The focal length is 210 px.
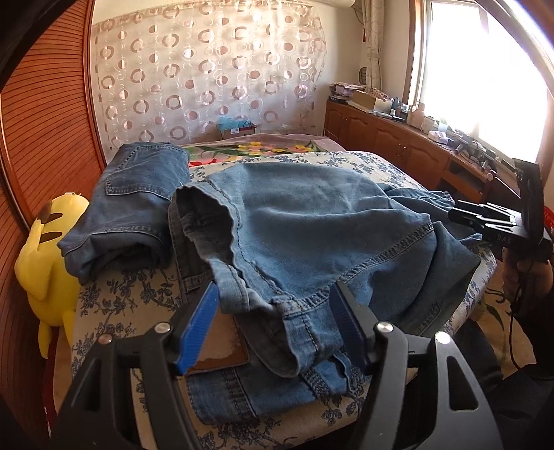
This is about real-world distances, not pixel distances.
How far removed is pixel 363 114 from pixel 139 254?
1980 mm

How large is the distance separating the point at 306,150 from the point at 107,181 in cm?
122.0

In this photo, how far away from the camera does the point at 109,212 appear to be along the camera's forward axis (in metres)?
0.207

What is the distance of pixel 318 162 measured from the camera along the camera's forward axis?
46.6cm

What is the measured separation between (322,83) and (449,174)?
5.222ft

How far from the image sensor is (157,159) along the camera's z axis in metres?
0.281

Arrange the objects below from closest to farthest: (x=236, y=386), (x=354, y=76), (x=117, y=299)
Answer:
(x=236, y=386) → (x=117, y=299) → (x=354, y=76)

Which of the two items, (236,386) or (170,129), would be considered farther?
(170,129)

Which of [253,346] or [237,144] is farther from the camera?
[237,144]

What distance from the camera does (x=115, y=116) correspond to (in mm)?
1351

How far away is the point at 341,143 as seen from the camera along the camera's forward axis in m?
2.028

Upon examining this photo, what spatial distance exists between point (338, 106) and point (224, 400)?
7.687 feet

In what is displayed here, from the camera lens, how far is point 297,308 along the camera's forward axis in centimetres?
13.0

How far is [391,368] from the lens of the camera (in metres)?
0.050

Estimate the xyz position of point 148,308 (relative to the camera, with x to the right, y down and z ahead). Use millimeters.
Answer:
(-132, 82, 183)

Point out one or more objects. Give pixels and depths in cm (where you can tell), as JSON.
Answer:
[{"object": "yellow plush toy", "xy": [48, 263]}, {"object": "floral-print cushion", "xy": [114, 301], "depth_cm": 18.0}, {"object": "light blue jeans", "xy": [311, 221], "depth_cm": 19.9}]

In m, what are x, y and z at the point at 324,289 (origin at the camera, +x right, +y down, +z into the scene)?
(0.037, 0.045, 0.154)

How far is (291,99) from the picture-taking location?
6.098ft
